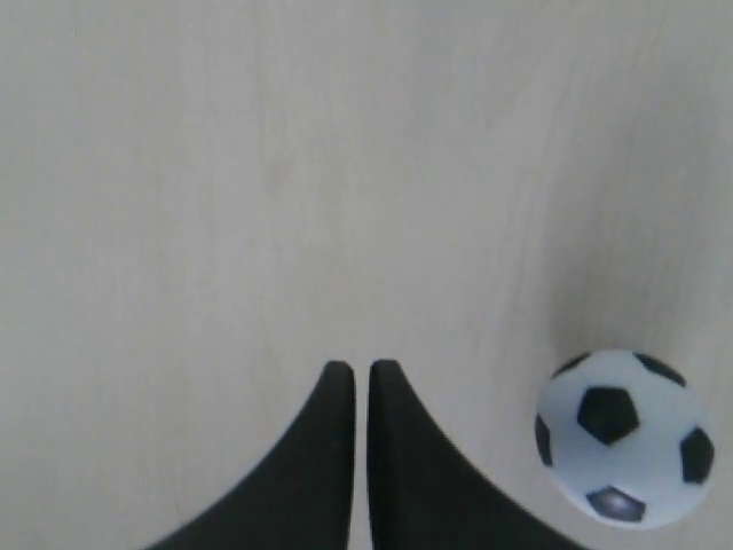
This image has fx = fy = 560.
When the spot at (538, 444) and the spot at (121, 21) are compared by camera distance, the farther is the spot at (121, 21).
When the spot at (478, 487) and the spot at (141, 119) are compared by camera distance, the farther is the spot at (141, 119).
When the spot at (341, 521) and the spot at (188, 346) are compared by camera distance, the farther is the spot at (188, 346).
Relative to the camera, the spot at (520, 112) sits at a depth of 5.2 inches.
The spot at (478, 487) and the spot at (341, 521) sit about 0.8 inches from each other.
